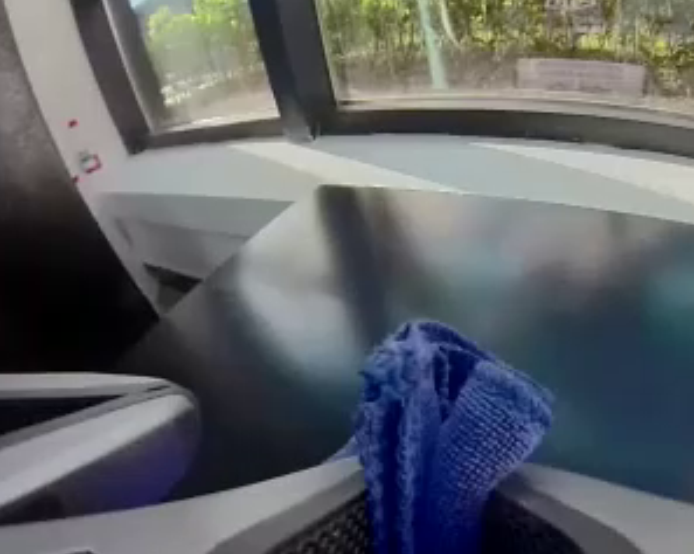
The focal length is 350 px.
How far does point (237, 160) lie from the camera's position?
2.705 ft

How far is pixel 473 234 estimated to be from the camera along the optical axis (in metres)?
0.223

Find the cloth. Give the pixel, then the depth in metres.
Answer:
(433, 461), 0.073 metres

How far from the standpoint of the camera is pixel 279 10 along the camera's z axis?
0.622 meters

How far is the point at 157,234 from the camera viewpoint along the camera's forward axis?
98.1cm

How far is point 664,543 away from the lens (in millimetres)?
39

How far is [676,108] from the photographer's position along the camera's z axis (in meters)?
0.429

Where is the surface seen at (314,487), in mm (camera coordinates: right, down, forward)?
(-10, 50, 80)

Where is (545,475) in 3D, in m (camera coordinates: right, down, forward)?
(0.048, 0.051, 0.073)

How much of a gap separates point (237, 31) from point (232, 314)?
93.0cm

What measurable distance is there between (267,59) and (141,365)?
0.716 m

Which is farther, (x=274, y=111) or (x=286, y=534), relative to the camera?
(x=274, y=111)

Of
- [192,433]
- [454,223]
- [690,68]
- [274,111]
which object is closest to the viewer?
[192,433]

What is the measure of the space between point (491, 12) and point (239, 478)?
0.759 metres

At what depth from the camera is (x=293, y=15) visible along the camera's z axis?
65.1 centimetres

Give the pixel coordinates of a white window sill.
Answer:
(377, 171)

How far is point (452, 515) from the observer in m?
0.069

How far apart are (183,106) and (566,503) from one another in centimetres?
140.1

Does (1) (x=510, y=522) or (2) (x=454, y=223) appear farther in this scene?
(2) (x=454, y=223)
